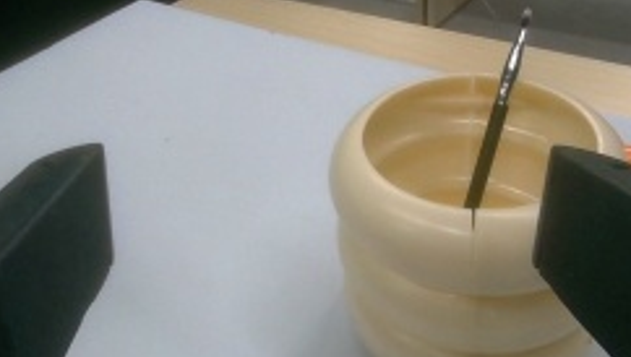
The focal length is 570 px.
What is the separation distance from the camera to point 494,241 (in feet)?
0.580

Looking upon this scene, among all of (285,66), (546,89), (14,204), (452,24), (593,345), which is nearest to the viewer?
(14,204)

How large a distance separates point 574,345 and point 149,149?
28.3 centimetres

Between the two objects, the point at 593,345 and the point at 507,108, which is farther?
the point at 593,345

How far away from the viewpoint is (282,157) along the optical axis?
0.368 metres

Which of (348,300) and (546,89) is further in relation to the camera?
(348,300)

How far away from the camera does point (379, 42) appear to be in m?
0.508

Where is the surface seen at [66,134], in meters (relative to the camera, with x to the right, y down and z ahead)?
(-0.190, -0.034, 0.417)

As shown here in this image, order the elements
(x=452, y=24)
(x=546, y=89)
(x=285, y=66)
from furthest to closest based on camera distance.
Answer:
1. (x=452, y=24)
2. (x=285, y=66)
3. (x=546, y=89)

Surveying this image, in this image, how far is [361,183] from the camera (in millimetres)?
198

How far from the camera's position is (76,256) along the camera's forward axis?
8.1cm

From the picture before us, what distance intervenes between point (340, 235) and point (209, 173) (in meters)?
0.157

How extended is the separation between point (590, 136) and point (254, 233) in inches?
7.11

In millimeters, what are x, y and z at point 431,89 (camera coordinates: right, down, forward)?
(48, -37, 240)

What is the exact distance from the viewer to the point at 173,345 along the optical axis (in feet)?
0.890

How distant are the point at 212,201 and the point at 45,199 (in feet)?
0.894

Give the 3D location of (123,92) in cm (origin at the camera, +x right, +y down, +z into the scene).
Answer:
(-15.9, -7.1, 45.4)

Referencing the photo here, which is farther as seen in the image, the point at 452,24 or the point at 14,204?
the point at 452,24

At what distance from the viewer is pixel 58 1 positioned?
1.197 metres

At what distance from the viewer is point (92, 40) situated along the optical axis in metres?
0.536

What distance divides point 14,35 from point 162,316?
3.611ft

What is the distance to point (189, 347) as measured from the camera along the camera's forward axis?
27.0 centimetres

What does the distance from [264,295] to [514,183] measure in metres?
0.130
